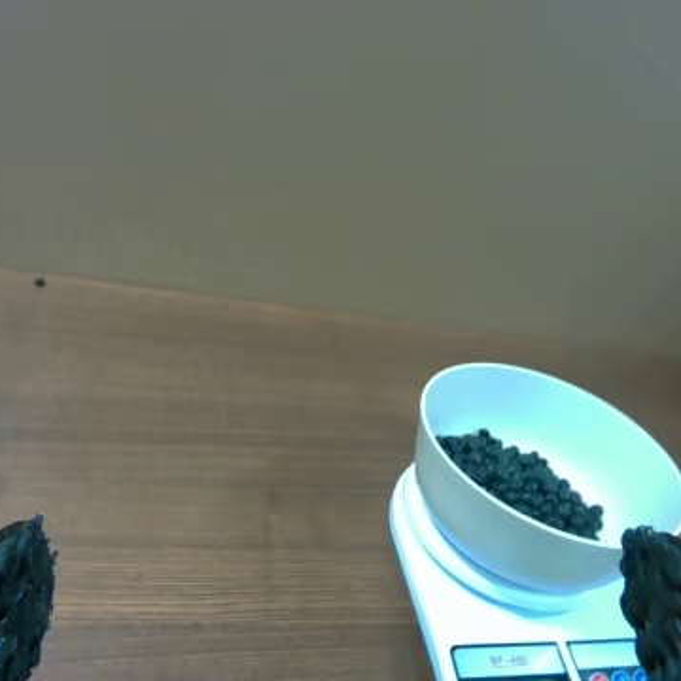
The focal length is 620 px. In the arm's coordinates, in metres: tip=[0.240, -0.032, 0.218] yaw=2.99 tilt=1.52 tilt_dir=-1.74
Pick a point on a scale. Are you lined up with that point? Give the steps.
Scale: at (507, 632)
Spot straight below the gripper: below the image
Offset right in the image ≈ 0.135 m
Offset up in the image ≈ 0.150 m
Image right, in the arm's axes = (cos(yaw), sin(yaw)) = (cos(2.99), sin(2.99)) = (-0.989, 0.151)
Image up, in the arm's axes = (-sin(yaw), cos(yaw)) = (-0.151, -0.989)
Move = offset right × image right + offset up × image up = 0.135 × (-0.989, 0.151) + 0.150 × (-0.151, -0.989) = (-0.156, -0.128) m
New position = tip + move = (0.240, -0.032) + (-0.156, -0.128) = (0.084, -0.160) m
Length of the move = √((-0.156)² + (-0.128)²) = 0.202 m
Lined up (within 0.02 m)? 0.202 ≥ 0.02, so no
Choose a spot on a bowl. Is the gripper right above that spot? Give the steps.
Bowl: at (536, 413)
Spot straight below the gripper: below the image
Offset right in the image ≈ 0.172 m
Offset up in the image ≈ 0.299 m
Image right, in the arm's axes = (cos(yaw), sin(yaw)) = (cos(2.99), sin(2.99)) = (-0.989, 0.151)
Image up, in the arm's axes = (-sin(yaw), cos(yaw)) = (-0.151, -0.989)
Move = offset right × image right + offset up × image up = 0.172 × (-0.989, 0.151) + 0.299 × (-0.151, -0.989) = (-0.215, -0.270) m
New position = tip + move = (0.240, -0.032) + (-0.215, -0.270) = (0.025, -0.302) m
Length of the move = √((-0.215)² + (-0.270)²) = 0.345 m
Lined up (within 0.02 m)? 0.345 ≥ 0.02, so no
